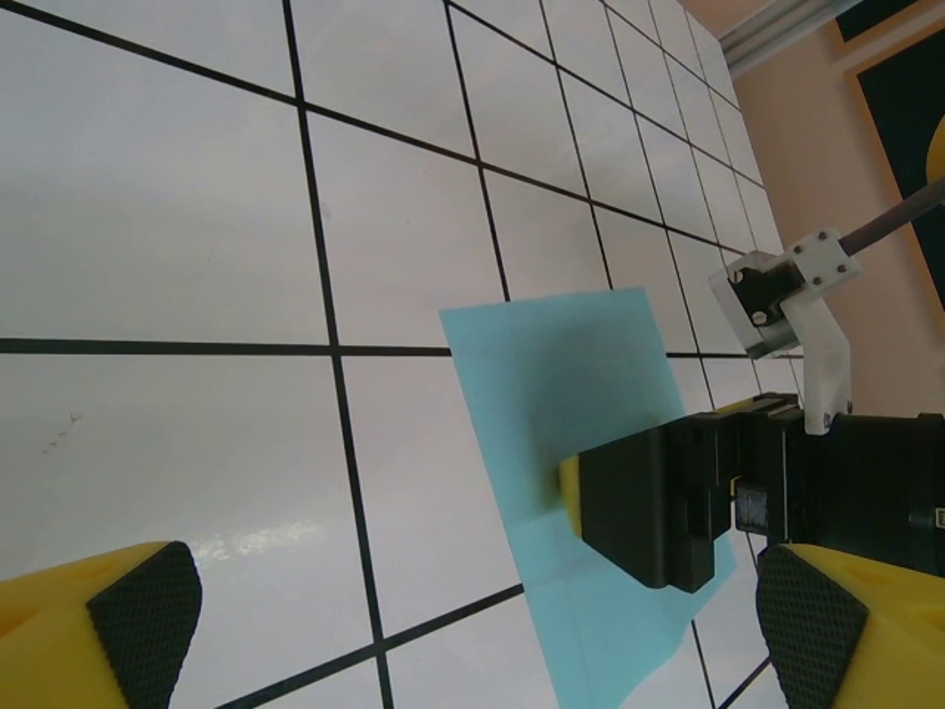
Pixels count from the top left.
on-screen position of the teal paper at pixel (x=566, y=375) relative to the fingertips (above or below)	above
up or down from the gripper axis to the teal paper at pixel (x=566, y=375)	down
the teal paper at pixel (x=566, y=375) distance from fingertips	8 in
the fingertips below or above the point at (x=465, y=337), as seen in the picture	below
